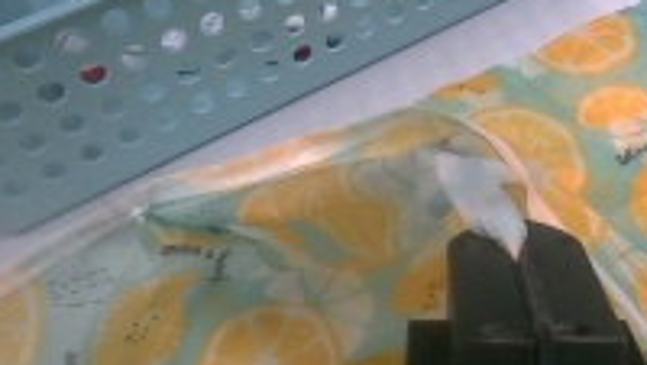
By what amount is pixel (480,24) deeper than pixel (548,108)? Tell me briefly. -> Looks like 5.0 centimetres.
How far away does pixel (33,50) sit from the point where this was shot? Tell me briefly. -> Somewhere near 24.3 centimetres.
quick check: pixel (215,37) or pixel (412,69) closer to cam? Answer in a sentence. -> Pixel (215,37) is in front.
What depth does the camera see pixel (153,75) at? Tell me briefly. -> Maybe 27.0 centimetres.
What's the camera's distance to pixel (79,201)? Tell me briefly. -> 29.4 centimetres.
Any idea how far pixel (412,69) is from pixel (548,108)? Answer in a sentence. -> My estimate is 6.6 centimetres.
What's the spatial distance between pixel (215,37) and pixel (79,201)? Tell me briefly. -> Around 8.6 centimetres.
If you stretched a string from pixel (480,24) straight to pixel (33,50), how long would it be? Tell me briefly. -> approx 18.4 centimetres
